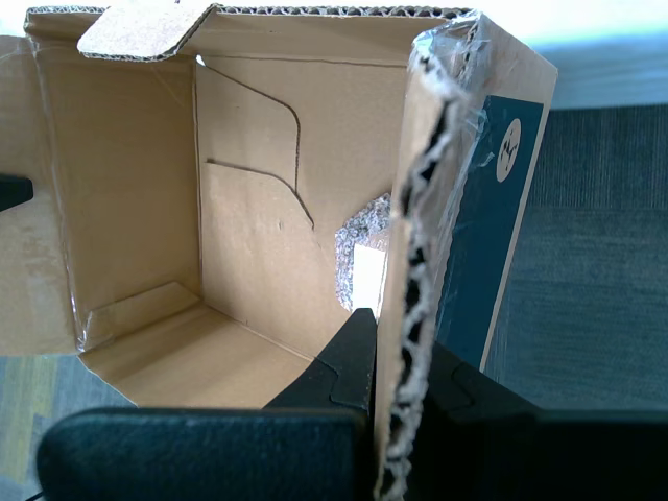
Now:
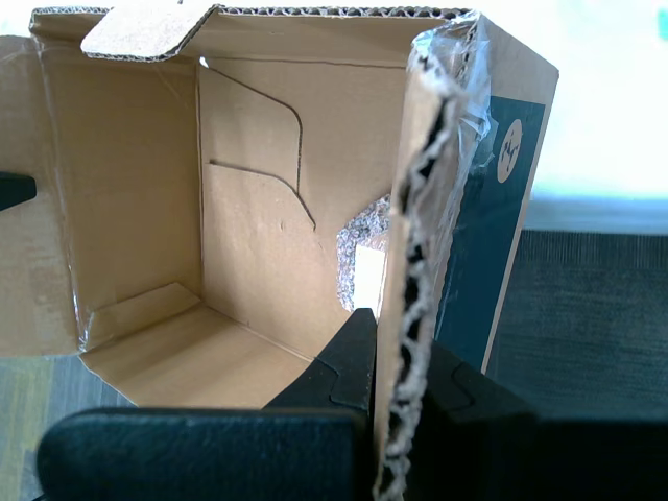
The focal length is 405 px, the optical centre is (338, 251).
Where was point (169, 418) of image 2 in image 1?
on the gripper
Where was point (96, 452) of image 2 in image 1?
on the gripper
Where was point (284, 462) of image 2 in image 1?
on the gripper
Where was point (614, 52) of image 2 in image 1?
out of view
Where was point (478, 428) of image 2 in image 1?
on the gripper
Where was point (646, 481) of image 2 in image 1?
on the gripper
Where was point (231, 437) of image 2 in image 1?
on the gripper
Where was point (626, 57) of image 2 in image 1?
out of view
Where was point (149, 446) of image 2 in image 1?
on the gripper
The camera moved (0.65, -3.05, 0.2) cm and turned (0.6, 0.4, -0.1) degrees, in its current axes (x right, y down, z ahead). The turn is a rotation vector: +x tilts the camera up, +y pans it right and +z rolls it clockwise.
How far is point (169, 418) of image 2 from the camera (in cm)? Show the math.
In image 1: it moves with the camera, so can't triangulate
Depth ≈ 3.4 cm
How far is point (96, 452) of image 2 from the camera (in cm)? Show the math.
In image 1: it moves with the camera, so can't triangulate
Depth ≈ 3.4 cm
